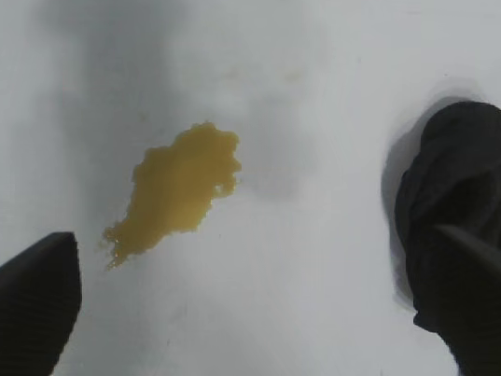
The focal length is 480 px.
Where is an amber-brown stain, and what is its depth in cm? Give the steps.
Position in the image: (178, 179)
Edges: (146, 151), (188, 230)
Size in pixels = √((188 - 146)² + (230 - 151)²) = 89 px
Real size ≈ 5.8 cm
Distance = focal length · real size / size in pixels = 480 · 5.8 / 89 = 31.3 cm
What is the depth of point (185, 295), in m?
0.301
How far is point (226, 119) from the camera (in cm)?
30.0
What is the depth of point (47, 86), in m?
0.334
